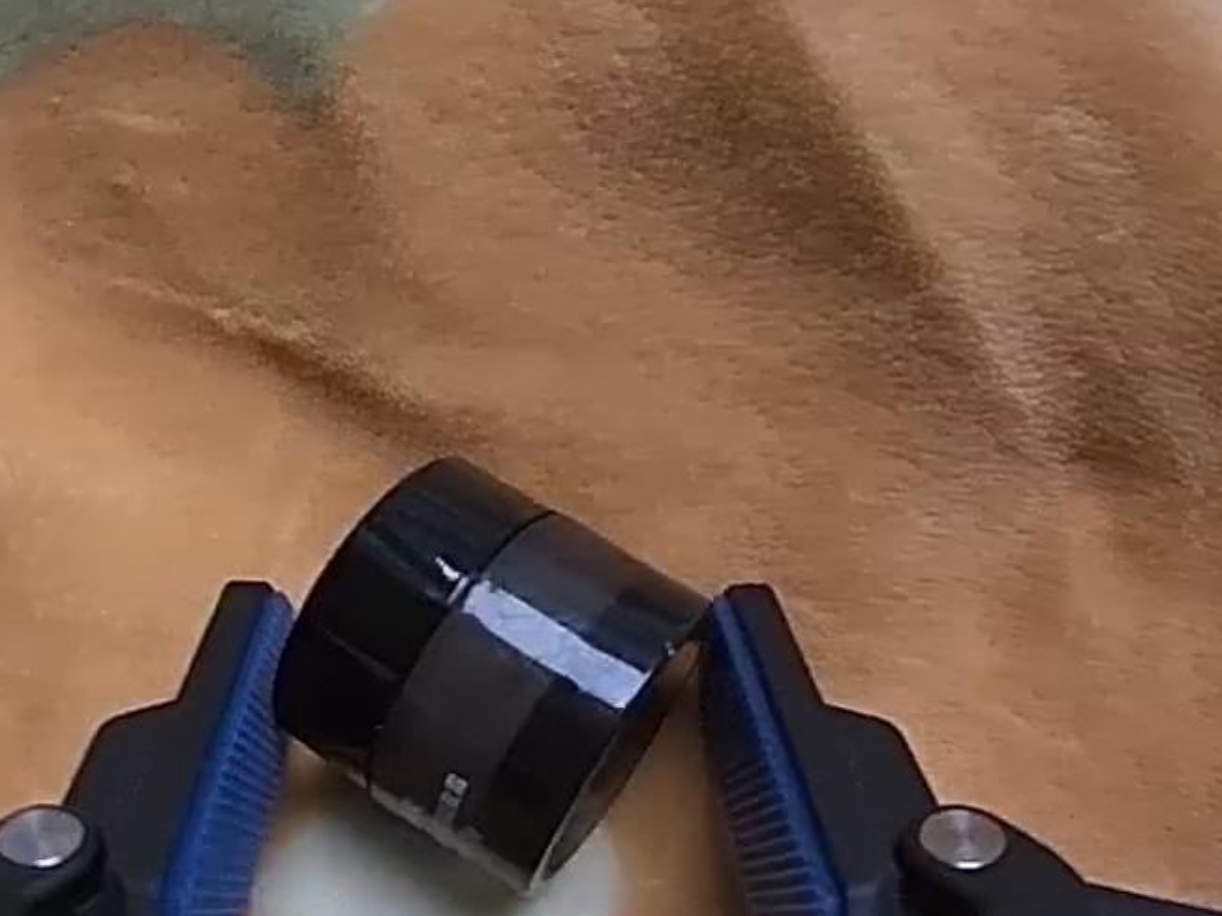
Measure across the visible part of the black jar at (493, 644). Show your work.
Actual size ≈ 3.4 cm
Edges: (393, 812), (568, 519)
Size in the image = sqrt((568 - 393)^2 + (812 - 519)^2) = 341 px
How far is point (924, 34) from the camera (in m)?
0.128
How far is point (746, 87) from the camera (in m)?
0.131
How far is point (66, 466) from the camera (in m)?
0.138
